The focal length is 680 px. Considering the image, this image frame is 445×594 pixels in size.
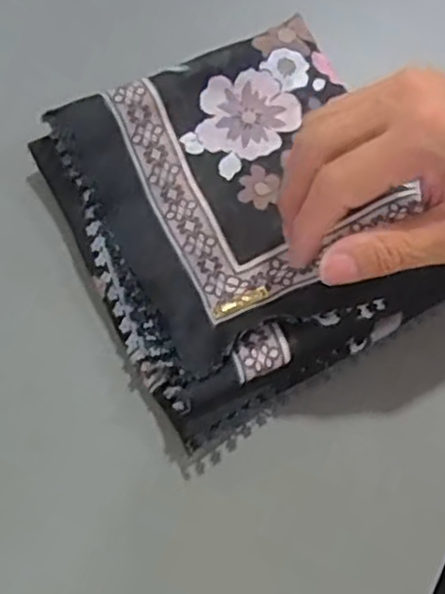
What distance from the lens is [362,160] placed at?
0.276 meters

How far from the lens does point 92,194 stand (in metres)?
0.366

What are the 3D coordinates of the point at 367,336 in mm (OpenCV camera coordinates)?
(78, 21, 356)

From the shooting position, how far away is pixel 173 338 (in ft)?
1.126

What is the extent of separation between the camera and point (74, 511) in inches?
16.68

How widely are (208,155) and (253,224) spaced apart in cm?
4.9

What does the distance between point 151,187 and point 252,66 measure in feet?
0.306

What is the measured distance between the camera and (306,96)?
388mm

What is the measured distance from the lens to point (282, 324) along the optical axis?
338 millimetres

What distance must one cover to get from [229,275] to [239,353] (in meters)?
0.051

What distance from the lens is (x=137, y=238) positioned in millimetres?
368

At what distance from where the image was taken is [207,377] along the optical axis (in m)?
0.333

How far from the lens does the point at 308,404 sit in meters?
0.356

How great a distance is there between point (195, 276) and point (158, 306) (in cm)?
2.6

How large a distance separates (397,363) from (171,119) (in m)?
0.185

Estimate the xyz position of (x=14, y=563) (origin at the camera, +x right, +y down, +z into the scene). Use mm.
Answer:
(-116, 149, 397)

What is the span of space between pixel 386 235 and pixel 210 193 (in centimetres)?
12.2

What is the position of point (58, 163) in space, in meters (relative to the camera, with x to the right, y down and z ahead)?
(-0.090, -0.074, 0.379)
